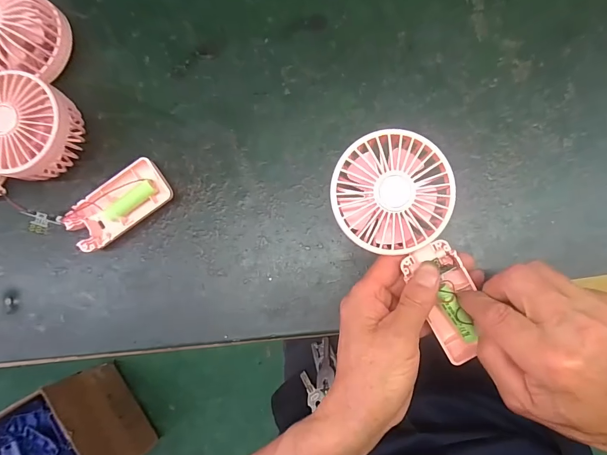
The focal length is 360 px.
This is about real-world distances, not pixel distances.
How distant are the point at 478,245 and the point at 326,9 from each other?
254 mm

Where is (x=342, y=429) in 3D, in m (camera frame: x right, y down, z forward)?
(0.027, 0.135, 0.232)

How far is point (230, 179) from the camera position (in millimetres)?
343

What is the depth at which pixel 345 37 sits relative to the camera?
0.336 m

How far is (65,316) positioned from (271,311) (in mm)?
191

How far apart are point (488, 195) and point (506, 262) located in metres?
0.060

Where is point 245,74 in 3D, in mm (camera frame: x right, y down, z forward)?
(-51, -141, 353)

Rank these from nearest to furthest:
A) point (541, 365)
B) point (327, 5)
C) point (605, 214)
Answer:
point (541, 365)
point (605, 214)
point (327, 5)

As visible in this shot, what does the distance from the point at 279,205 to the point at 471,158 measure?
174mm

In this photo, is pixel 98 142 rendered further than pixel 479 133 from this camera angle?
Yes

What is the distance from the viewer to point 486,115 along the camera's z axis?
0.307 metres

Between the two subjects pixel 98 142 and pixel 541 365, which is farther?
pixel 98 142

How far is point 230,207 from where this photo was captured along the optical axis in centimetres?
33.9

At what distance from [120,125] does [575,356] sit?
40.5 cm

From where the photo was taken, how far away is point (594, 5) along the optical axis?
30.0 cm

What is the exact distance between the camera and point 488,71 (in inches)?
12.21

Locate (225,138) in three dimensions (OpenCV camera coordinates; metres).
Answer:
(-0.069, -0.081, 0.349)

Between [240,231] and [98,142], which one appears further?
[98,142]

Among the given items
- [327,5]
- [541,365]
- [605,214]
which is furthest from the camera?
[327,5]

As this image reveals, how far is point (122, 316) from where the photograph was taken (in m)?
0.343

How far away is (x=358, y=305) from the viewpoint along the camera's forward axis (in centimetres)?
25.2

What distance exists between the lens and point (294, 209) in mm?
329

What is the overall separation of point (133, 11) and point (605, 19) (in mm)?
429
